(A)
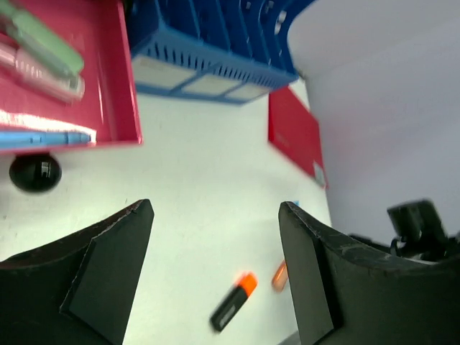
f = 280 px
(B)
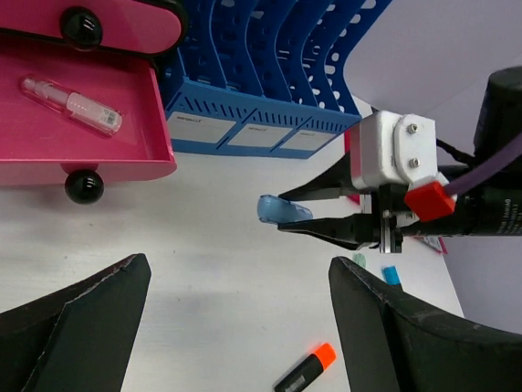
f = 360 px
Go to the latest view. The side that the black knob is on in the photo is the left.
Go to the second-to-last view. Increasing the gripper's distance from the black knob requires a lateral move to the right.
